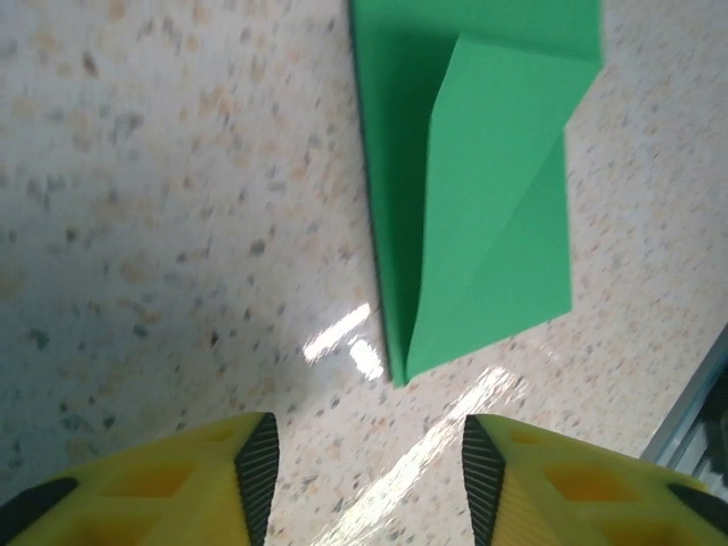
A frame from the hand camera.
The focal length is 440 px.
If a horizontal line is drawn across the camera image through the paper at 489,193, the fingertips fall below it.
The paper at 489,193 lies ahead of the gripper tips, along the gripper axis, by 5.5 centimeters.
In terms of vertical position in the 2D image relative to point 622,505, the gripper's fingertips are further up.
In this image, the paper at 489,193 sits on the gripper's right.
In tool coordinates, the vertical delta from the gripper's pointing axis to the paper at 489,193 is 3.6 centimeters up.
